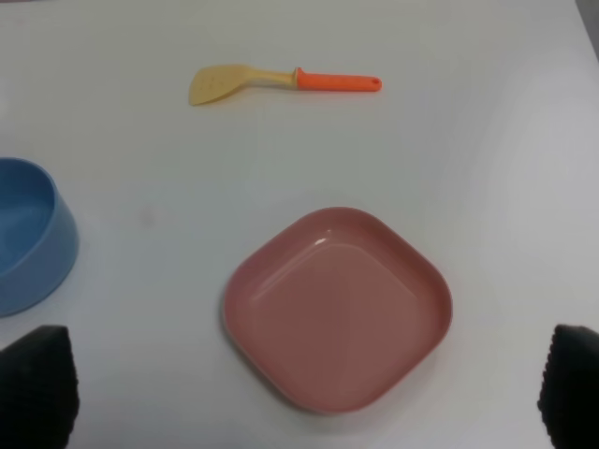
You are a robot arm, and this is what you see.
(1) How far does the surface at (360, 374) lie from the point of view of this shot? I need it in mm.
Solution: 369 millimetres
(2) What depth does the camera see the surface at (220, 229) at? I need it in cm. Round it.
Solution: 45 centimetres
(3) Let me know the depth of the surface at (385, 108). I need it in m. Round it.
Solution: 0.51 metres
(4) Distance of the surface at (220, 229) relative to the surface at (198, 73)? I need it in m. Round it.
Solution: 0.18 metres
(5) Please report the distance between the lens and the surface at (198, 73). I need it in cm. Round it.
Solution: 54 centimetres
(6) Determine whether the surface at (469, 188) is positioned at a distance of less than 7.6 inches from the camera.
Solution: no
